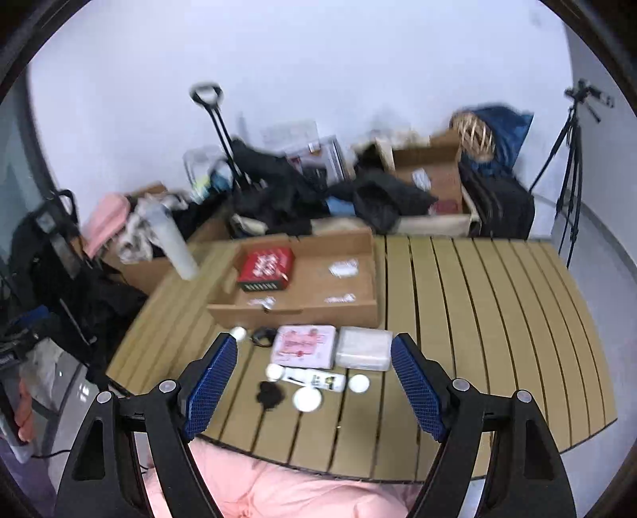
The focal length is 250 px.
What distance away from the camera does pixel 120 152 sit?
104.3 cm

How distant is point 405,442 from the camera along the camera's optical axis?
0.847 ft

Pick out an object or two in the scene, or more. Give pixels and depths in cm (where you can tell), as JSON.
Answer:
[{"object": "white tube", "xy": [314, 379], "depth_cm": 33.7}, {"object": "black tuft", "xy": [270, 394], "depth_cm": 34.4}, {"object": "black cord", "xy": [261, 337]}, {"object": "white cap", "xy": [238, 332]}, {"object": "pink card box", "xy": [304, 346], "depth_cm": 38.2}, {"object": "clear plastic box", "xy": [363, 348]}]

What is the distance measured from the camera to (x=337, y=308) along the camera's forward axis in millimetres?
380

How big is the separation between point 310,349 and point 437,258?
1.127ft

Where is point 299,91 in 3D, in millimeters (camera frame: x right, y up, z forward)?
(-61, 723, 800)

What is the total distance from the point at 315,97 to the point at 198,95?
0.46 m

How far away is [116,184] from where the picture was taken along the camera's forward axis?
120.3cm

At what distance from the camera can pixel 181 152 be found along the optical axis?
1044 millimetres

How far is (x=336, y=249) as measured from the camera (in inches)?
21.83

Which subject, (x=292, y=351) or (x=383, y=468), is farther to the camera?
(x=292, y=351)

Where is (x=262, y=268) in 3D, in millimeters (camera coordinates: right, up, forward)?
(-114, 4, 531)

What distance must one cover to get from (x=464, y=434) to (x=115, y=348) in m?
1.05

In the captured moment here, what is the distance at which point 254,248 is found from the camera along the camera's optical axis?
582mm

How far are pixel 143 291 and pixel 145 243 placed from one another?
0.716ft

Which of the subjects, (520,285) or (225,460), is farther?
(520,285)

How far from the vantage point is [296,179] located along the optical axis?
2.829 ft

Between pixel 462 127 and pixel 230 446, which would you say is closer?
pixel 230 446
